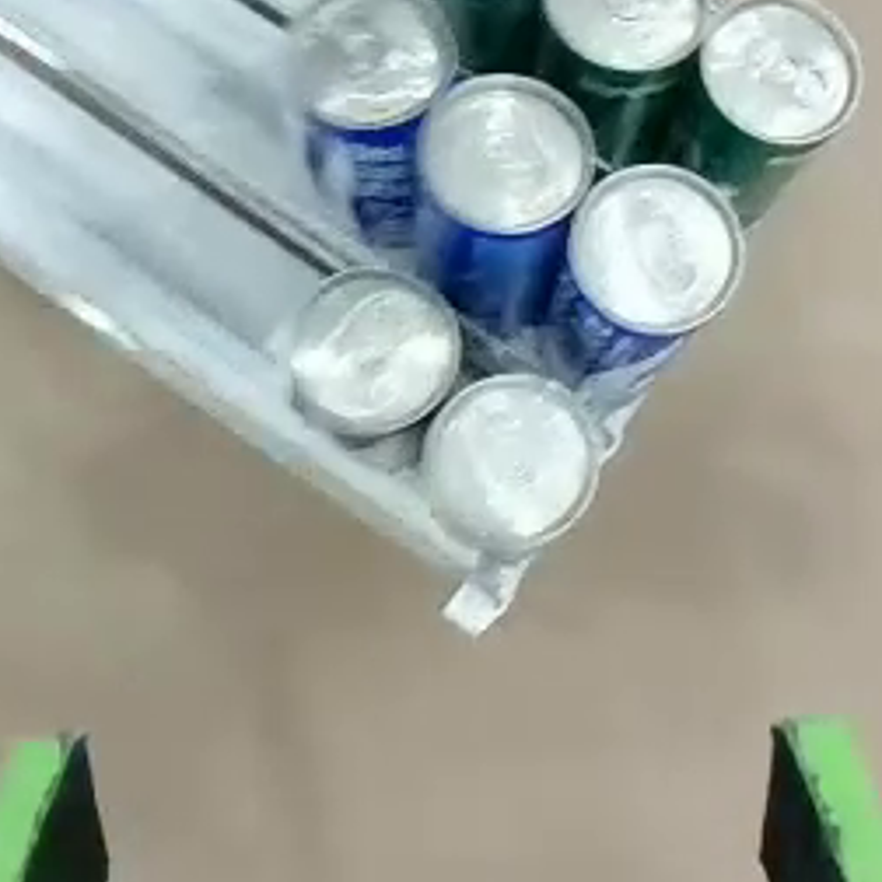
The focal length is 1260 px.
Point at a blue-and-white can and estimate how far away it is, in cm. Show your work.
Position in the image: (505, 138)
Endpoints: (421, 174), (566, 225)
Apparent span = √((566 - 421)² + (225 - 174)²) = 154 px
Real span ≈ 4.6 cm
Depth = focal length · real span / apparent span = 1260 · 4.6 / 154 = 37.6 cm
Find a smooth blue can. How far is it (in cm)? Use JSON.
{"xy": [372, 43], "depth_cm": 38.0}
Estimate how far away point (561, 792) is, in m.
0.48
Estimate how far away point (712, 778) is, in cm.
48.0
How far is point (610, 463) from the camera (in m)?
0.50
